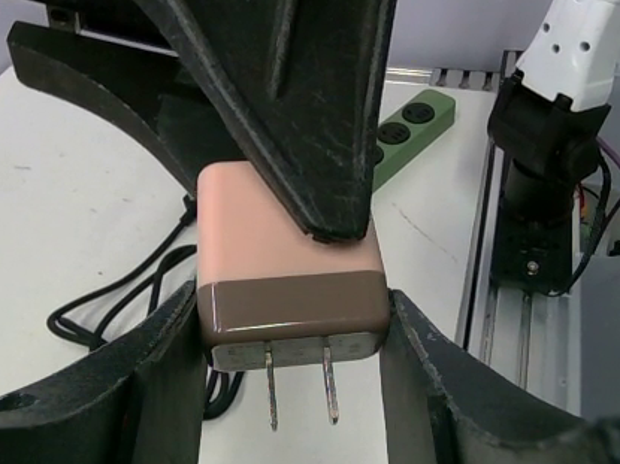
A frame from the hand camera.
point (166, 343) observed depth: 10 cm
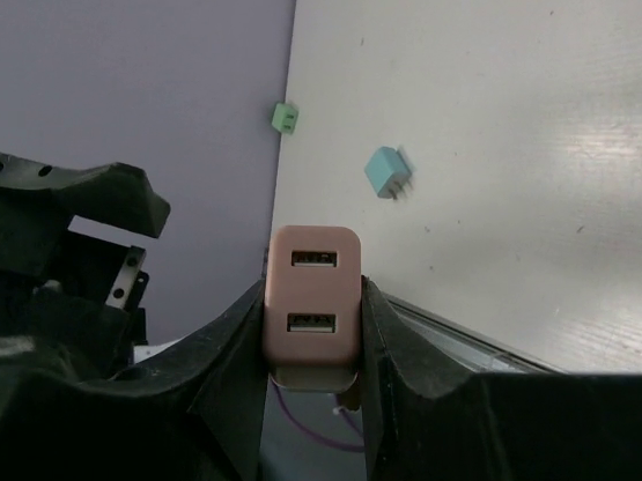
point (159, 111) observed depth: 70 cm
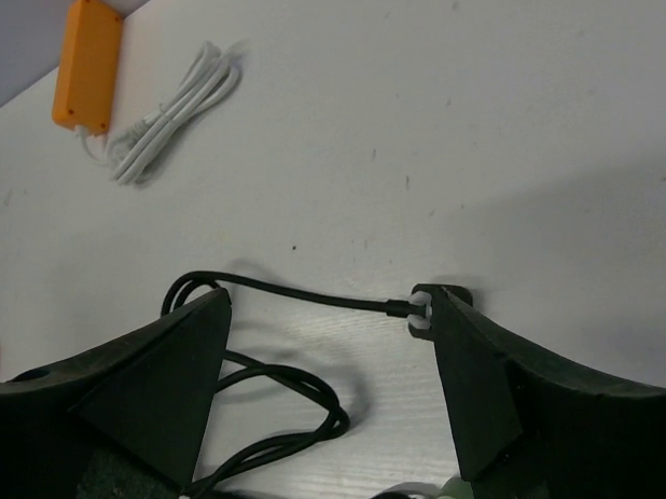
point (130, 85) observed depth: 49 cm
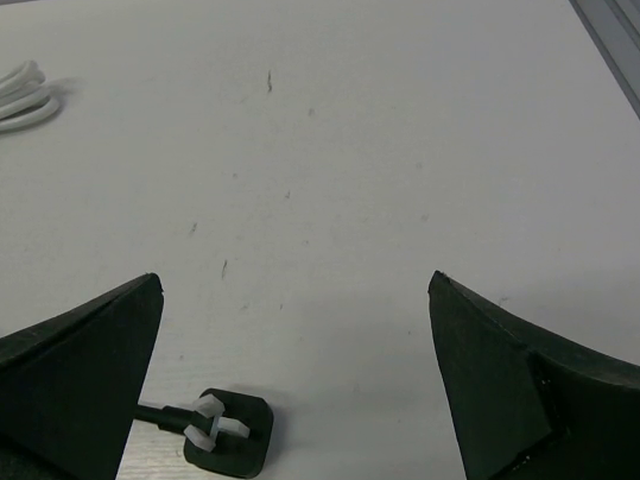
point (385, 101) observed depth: 33 cm
